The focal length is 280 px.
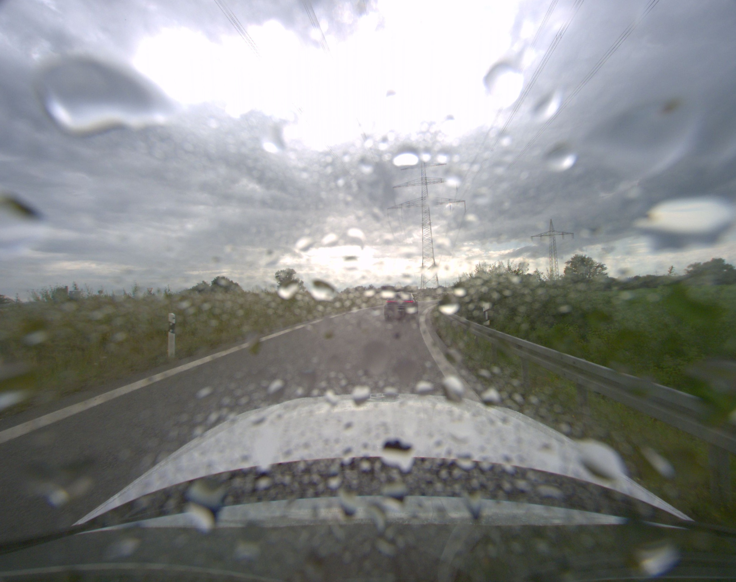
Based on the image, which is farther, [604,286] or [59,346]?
[604,286]

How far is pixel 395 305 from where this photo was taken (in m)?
14.5

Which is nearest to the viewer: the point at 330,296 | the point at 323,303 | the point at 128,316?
the point at 128,316

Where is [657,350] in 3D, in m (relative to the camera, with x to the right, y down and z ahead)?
(7.59, 1.60, 7.35)

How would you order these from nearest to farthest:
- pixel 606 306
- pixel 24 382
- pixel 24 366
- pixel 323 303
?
pixel 24 382
pixel 24 366
pixel 606 306
pixel 323 303

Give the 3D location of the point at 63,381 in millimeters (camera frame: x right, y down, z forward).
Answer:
(-6066, 1782, 5397)

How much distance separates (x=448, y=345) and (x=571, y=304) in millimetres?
7458

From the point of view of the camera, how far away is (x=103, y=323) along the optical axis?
9976 millimetres

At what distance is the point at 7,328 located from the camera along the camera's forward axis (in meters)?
7.39

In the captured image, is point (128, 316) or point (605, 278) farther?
point (605, 278)

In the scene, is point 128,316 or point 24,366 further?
point 128,316

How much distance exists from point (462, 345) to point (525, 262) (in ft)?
38.5

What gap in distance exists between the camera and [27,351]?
7.32m

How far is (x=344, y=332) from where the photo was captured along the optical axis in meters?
10.3

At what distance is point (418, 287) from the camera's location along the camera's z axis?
47.1ft

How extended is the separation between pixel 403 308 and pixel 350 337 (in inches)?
221

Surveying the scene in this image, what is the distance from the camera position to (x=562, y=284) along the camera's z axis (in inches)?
477

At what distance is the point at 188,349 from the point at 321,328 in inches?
205

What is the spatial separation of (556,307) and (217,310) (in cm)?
1676

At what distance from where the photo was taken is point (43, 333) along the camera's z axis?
8.01m

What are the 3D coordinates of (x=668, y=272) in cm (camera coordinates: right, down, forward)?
(755, -41, 705)

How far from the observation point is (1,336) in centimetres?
723

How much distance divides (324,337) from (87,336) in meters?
7.70
